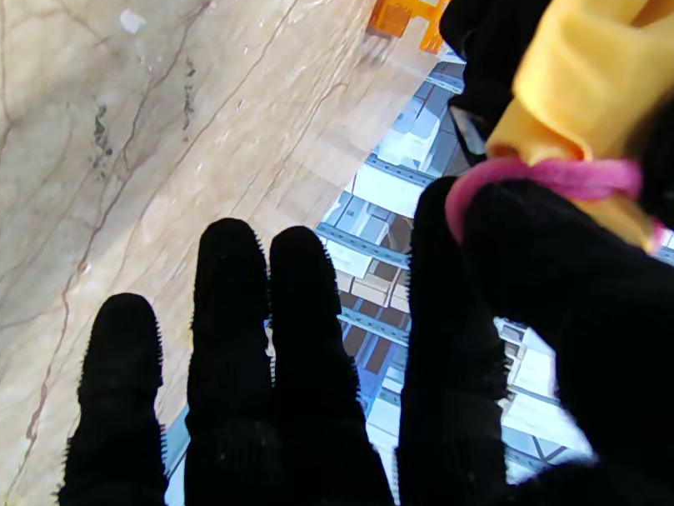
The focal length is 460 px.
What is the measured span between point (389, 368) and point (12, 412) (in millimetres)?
360

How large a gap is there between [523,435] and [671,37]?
454 millimetres

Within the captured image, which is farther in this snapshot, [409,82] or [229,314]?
[409,82]

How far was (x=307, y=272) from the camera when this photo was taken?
12.6cm

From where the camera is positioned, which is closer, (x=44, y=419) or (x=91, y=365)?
(x=91, y=365)

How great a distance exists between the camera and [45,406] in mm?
236

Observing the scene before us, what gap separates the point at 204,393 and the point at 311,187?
0.401 m

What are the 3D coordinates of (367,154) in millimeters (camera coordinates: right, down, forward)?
(44, -143, 667)

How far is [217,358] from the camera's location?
0.108 meters

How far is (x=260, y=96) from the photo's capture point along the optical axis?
0.289m

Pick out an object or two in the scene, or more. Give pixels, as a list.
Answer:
- pink band (546,173)

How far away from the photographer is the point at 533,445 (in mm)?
458

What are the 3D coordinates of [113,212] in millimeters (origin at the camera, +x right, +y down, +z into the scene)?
(-106, -19, 212)

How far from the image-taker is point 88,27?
15.3cm

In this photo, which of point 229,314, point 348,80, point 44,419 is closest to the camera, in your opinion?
point 229,314

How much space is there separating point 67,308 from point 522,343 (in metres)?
0.465

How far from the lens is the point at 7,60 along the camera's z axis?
133 mm

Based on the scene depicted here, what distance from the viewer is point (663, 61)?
0.089m
